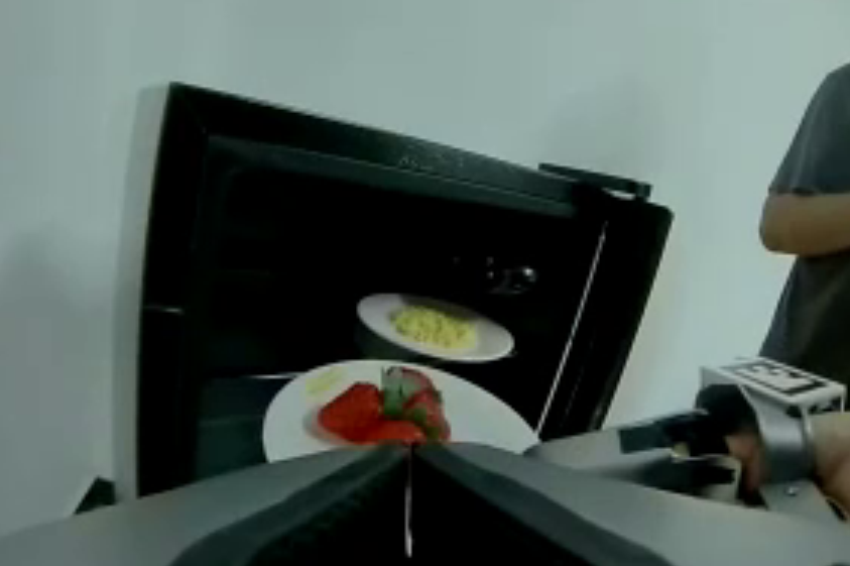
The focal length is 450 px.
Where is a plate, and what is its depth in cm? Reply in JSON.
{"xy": [494, 343], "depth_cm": 42.1}
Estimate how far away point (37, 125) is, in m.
0.632
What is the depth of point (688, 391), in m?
1.334
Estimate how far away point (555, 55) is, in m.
1.012
